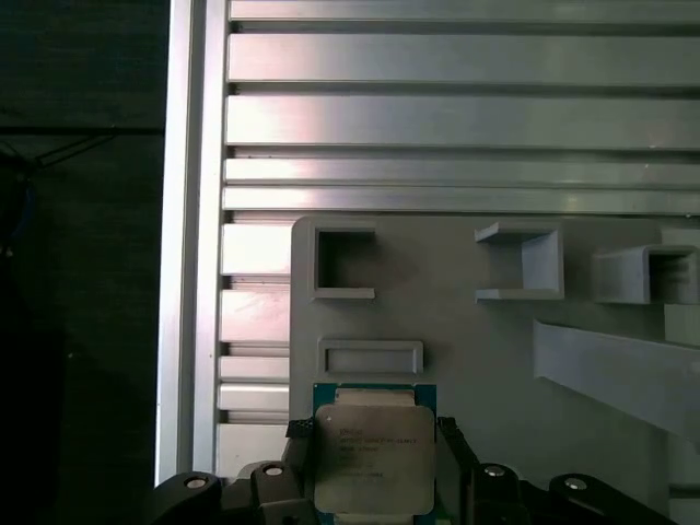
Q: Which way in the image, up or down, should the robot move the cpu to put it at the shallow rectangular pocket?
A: Up.
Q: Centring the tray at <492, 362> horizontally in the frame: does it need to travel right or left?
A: Left.
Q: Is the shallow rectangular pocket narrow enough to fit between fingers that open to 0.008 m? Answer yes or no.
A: No.
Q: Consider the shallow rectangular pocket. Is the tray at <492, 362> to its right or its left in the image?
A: Right.
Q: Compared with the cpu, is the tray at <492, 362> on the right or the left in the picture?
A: Right.
